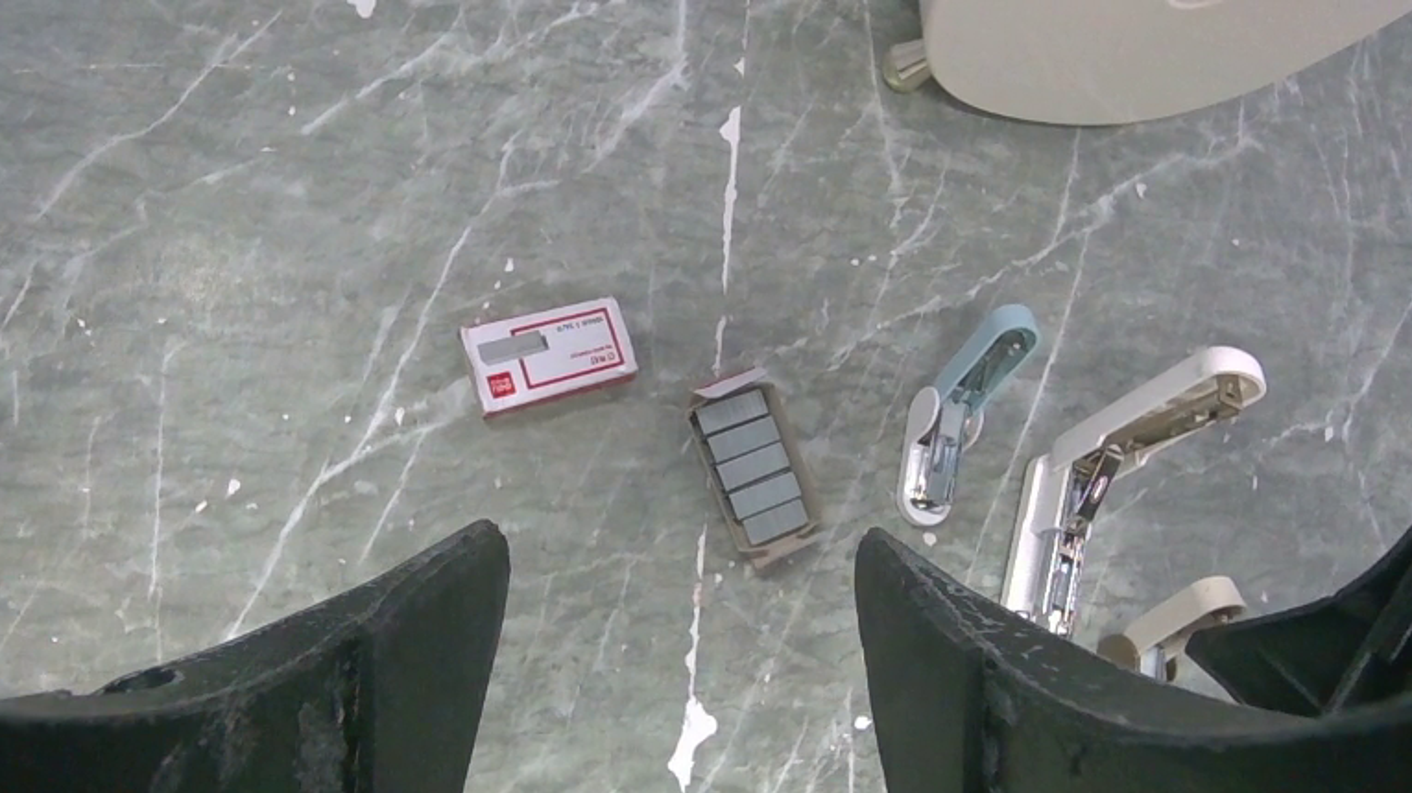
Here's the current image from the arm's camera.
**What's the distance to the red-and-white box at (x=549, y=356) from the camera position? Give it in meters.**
0.34

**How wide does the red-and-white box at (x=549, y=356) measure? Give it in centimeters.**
4

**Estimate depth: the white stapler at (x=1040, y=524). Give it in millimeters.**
399

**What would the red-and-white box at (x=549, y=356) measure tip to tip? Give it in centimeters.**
7

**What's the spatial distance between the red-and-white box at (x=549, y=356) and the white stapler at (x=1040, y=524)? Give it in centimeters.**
25

